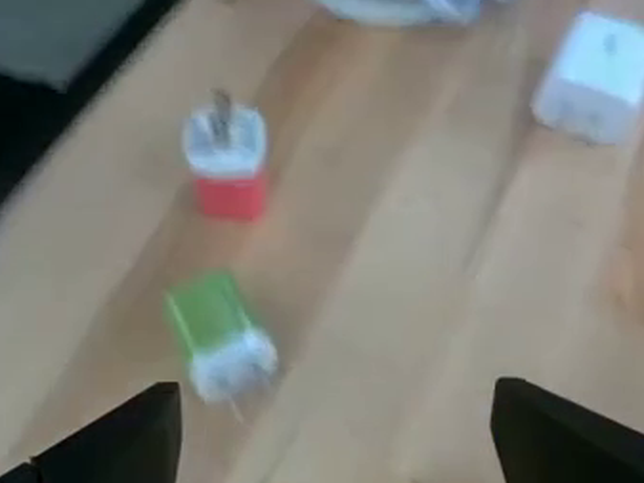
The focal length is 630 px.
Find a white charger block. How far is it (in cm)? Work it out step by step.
Pixel: (595, 86)
Edges: (577, 137), (620, 20)
Span in pixels = √((620 - 577)² + (137 - 20)²) = 125 px
Real span ≈ 5.2 cm
Depth = focal length × real span / span in pixels = 630 × 5.2 / 125 = 26.2 cm
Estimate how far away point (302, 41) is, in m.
0.304
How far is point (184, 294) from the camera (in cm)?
21.2
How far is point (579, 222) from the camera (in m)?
0.254
